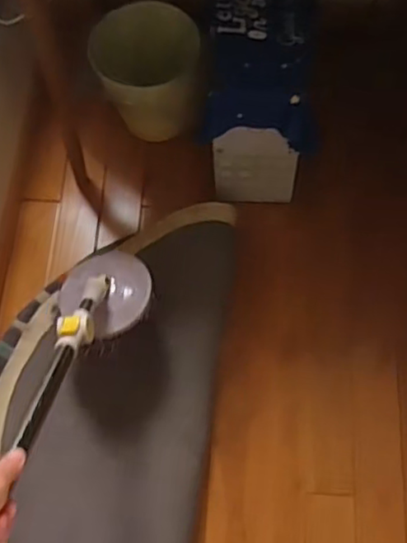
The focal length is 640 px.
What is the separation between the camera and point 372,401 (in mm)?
1316

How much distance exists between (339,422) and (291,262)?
1.201 feet

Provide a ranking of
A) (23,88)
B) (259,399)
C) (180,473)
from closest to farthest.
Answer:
(180,473) → (259,399) → (23,88)

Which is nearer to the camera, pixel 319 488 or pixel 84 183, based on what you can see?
pixel 319 488

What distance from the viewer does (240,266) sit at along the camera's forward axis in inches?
56.71

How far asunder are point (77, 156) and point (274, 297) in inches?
23.07

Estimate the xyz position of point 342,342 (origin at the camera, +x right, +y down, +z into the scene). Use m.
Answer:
(0.306, 0.157, 1.393)

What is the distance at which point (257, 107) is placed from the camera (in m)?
1.188

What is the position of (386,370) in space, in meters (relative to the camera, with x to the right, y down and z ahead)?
(0.392, 0.212, 1.347)

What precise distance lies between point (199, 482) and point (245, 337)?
350mm

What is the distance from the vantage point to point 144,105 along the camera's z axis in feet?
4.710

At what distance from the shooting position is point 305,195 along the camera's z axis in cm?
142.3

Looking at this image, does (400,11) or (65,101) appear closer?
(400,11)

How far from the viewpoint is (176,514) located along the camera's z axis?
115.5 centimetres

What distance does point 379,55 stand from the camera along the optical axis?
1490 mm

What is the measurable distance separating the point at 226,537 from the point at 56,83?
1.077 meters

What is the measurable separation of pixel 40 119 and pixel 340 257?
0.777 meters

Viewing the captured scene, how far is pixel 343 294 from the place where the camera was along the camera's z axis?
140.6 cm

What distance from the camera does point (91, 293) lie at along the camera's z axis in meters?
1.011

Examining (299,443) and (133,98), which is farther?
(133,98)

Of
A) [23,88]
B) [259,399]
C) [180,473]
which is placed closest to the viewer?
[180,473]

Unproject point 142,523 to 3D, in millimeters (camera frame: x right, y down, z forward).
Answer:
(-113, 463, 1164)

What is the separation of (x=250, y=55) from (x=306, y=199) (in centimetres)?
36.5
